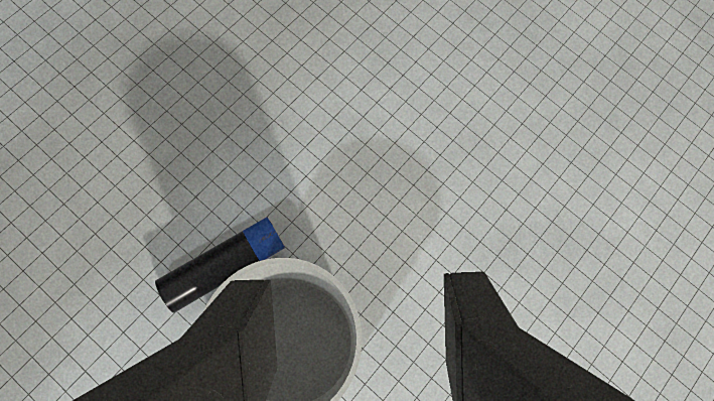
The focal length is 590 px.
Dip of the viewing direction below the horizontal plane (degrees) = 76
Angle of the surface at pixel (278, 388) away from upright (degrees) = 90
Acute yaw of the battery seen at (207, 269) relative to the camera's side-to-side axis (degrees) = 31
